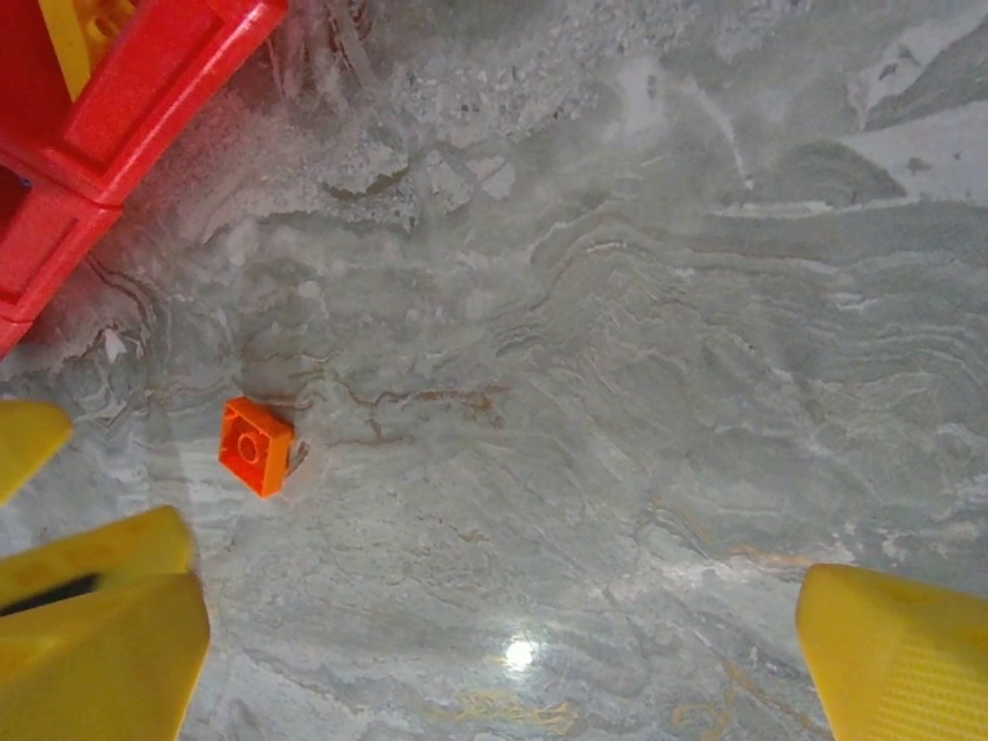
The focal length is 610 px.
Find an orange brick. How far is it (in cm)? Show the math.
Location: (257, 445)
Edges: (247, 485), (262, 406)
Size in pixels = sqrt((262 - 247)^2 + (485 - 406)^2) = 80 px
Actual size ≈ 3.5 cm
Depth = focal length * actual size / size in pixels = 610 * 3.5 / 80 = 26.7 cm
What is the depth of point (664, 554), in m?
0.171
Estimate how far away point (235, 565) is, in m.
0.300
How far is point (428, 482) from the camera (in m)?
0.216
